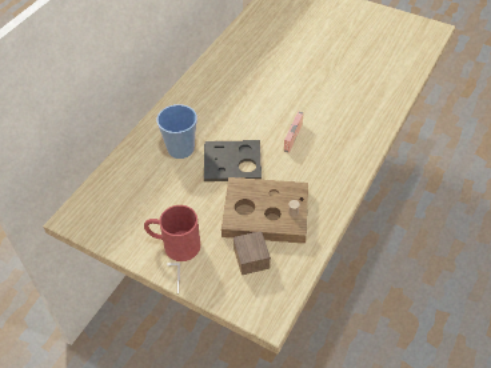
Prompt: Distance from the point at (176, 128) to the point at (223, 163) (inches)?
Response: About 5.4 in.

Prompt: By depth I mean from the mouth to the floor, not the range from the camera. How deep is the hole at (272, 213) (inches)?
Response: About 0.9 in.

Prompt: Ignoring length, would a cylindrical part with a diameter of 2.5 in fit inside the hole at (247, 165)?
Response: No.

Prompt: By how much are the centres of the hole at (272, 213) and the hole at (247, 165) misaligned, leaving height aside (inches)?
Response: About 6.0 in.

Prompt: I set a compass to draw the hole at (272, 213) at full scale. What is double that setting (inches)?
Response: About 1.3 in.

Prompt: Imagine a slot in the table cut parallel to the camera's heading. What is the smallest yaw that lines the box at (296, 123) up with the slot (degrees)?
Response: About 22°.

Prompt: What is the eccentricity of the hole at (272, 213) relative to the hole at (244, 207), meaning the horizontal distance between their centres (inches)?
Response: About 2.3 in.

